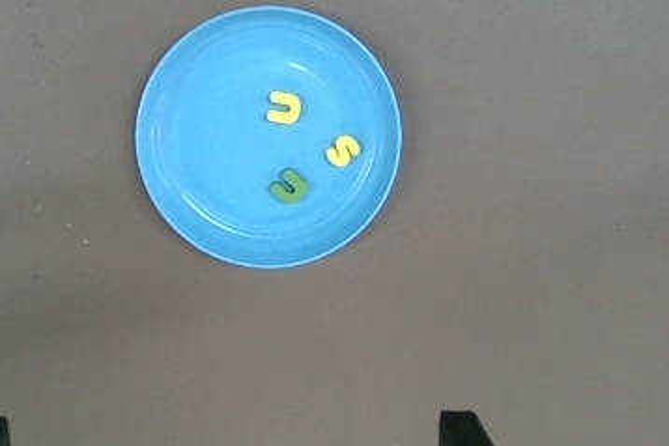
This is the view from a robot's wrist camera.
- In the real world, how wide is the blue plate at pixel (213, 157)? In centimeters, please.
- 19.9 centimeters
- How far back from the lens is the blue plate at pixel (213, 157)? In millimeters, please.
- 559 millimeters
